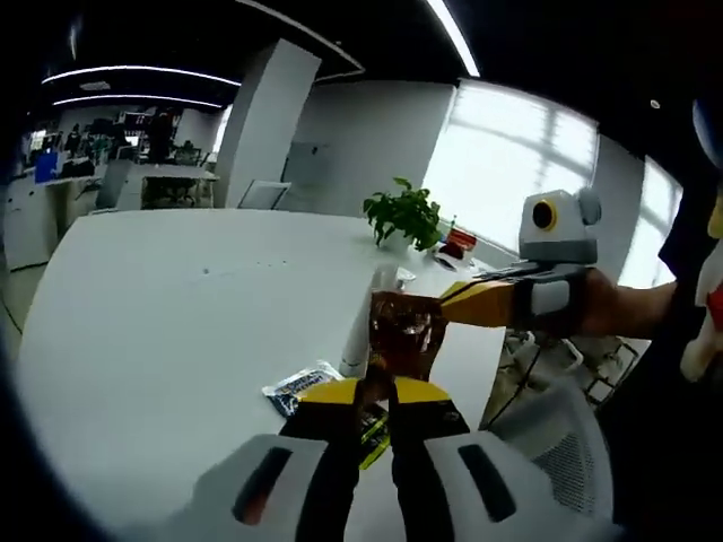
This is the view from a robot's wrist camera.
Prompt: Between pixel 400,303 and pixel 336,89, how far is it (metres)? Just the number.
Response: 3.949

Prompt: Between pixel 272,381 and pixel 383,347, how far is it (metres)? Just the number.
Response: 0.237

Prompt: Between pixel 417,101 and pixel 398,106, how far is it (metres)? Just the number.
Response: 0.261

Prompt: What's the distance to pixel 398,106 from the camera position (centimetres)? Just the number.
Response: 246.6

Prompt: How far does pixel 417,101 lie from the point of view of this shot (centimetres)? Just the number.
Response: 233.2

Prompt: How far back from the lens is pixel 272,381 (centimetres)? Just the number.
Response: 28.3

